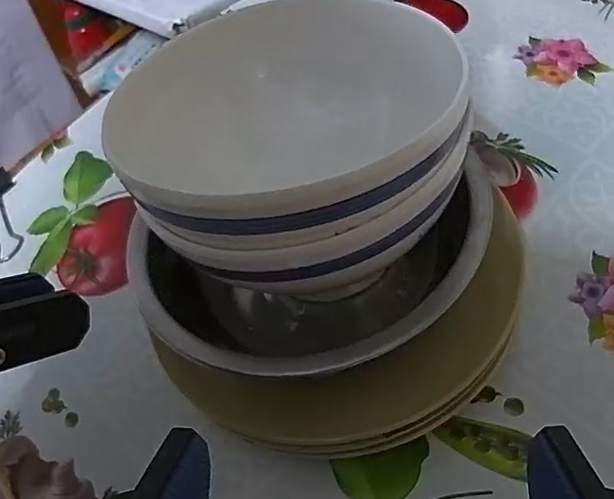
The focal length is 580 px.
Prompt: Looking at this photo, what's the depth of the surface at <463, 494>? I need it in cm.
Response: ~18.4 cm

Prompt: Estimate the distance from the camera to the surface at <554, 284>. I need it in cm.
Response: ~22.7 cm

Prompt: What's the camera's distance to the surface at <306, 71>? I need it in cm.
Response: ~19.1 cm

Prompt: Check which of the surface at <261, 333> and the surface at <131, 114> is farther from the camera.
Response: the surface at <261, 333>

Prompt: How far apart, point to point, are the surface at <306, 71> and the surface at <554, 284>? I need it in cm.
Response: ~13.3 cm

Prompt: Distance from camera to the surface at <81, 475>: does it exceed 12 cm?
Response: yep

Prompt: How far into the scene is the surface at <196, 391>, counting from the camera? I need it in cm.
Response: ~19.7 cm

